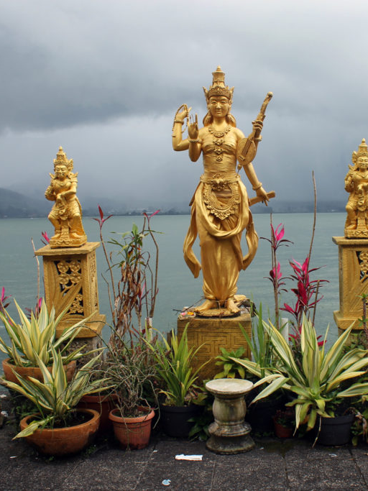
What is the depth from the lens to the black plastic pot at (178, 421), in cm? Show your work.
Opposite edges: (159, 409), (201, 409)
True size across the line of sight ≈ 37.2 cm
Size in pixels = 201 − 159 = 42 px
Focal length ≈ 550 px
Depth = focal length × true size ÷ size in pixels = 550 × 37.2 ÷ 42 = 487.1 cm
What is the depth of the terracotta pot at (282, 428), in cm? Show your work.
Opposite edges: (274, 429), (293, 429)
True size across the line of sight ≈ 16.1 cm
Size in pixels = 293 − 274 = 19 px
Depth = focal length × true size ÷ size in pixels = 550 × 16.1 ÷ 19 = 466.1 cm
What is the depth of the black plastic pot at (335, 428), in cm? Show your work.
Opposite edges: (317, 432), (351, 432)
True size across the line of sight ≈ 27.4 cm
Size in pixels = 351 − 317 = 34 px
Depth = focal length × true size ÷ size in pixels = 550 × 27.4 ÷ 34 = 443.2 cm
